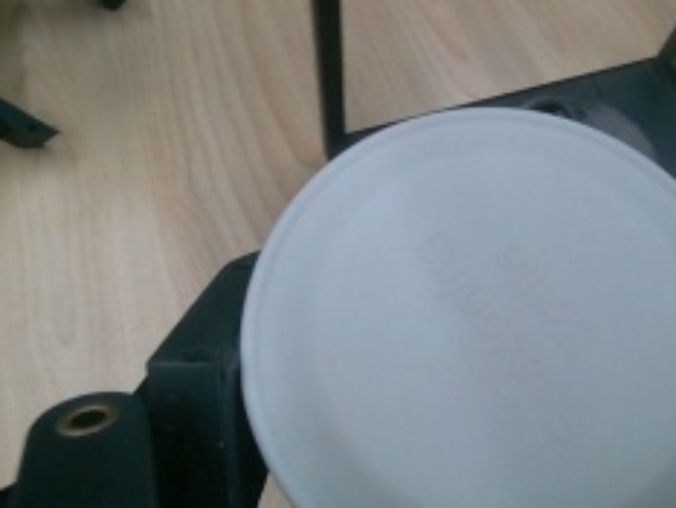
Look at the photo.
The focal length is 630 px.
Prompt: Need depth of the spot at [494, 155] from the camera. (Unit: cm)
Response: Approx. 8.1 centimeters.

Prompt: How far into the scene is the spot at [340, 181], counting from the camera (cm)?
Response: Approx. 8.1 centimeters.

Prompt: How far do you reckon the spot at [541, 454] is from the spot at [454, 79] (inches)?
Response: Approx. 11.6 inches.

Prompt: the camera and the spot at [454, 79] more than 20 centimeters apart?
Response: Yes.

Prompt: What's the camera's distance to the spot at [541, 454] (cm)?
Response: Approx. 6.8 centimeters.

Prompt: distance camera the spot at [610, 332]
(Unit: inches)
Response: Approx. 2.9 inches.

